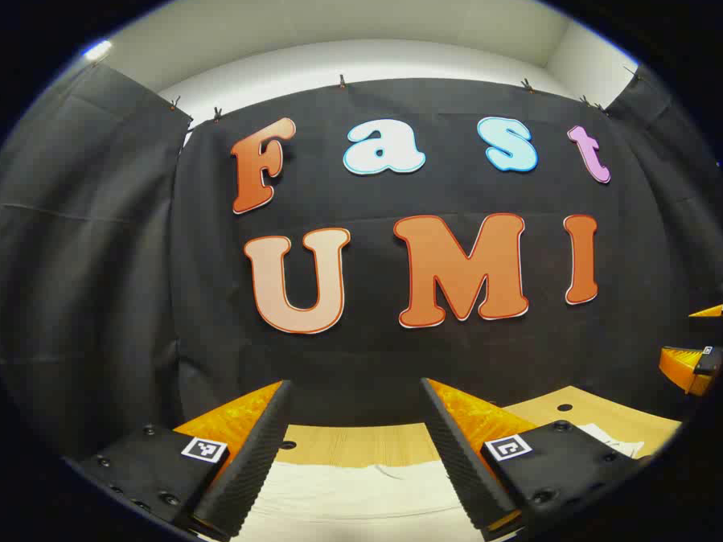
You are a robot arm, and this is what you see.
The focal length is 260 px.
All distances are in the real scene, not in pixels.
- For the log: distance between the spot at (273, 174) and the spot at (202, 259)?
- About 397 millimetres
- Which of the two, the spot at (273, 174) or the spot at (425, 355), is further from the camera?
- The spot at (273, 174)
- Would you say the spot at (162, 411) or the spot at (437, 432) is farther from the camera?
- The spot at (162, 411)
- What distance separates the spot at (385, 109) from the spot at (437, 432)?
- About 895 millimetres
